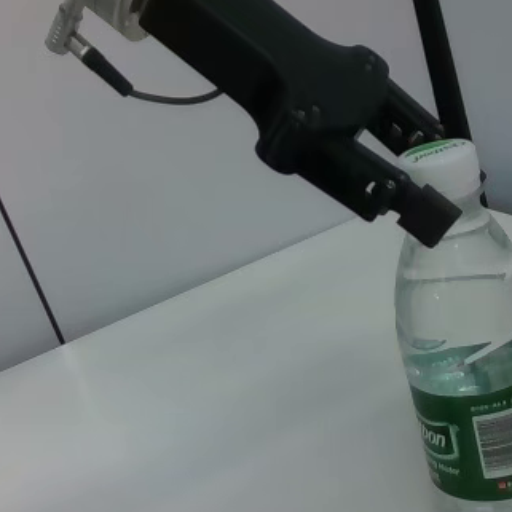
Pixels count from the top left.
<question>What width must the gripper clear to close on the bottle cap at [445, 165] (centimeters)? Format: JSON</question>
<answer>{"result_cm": 2.7}</answer>
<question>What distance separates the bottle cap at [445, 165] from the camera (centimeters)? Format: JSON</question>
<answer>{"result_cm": 37.0}</answer>
